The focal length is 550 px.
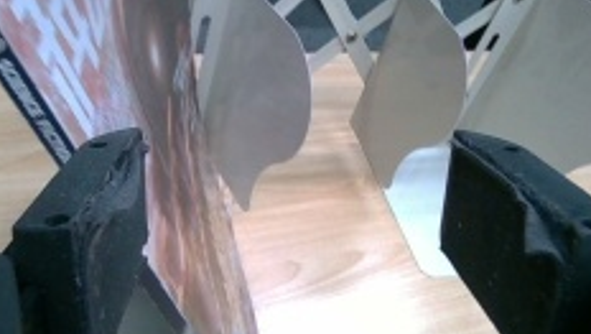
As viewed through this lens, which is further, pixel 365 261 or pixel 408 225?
pixel 408 225

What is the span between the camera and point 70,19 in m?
0.140

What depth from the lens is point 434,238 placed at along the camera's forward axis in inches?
16.72

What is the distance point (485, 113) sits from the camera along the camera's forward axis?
18.27 inches

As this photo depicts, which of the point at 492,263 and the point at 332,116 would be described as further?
the point at 332,116

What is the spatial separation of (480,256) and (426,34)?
28.8cm

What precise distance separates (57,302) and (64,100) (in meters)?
0.056

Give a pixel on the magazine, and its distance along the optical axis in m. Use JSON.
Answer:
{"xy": [123, 75], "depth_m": 0.186}

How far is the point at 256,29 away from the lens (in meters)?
0.306

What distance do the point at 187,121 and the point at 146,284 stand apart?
0.509 feet

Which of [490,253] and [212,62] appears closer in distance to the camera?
[490,253]

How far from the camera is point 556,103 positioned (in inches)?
15.77

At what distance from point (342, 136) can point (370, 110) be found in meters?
0.054

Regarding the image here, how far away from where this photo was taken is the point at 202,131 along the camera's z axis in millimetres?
361

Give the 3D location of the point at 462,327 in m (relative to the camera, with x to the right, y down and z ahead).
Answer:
(0.107, 0.104, 0.376)

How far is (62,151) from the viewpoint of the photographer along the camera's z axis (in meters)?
0.106

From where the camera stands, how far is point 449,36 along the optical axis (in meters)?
0.338

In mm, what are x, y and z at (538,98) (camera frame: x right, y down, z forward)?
(174, -50, 414)
